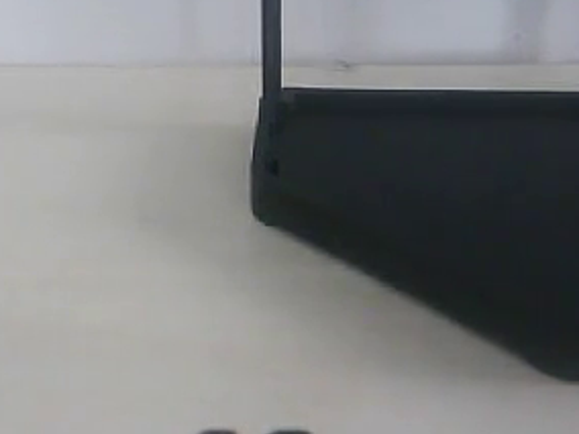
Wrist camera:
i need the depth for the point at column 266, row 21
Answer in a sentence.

The depth of the point at column 266, row 21 is 488 millimeters.

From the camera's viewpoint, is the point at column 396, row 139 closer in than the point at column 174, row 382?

no

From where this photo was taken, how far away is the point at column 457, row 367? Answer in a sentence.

Relative to the camera, the point at column 457, row 367 sits at a depth of 412 millimeters.

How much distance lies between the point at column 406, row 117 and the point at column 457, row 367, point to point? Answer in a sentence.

The segment joining the point at column 406, row 117 and the point at column 457, row 367 has a length of 208 millimeters.

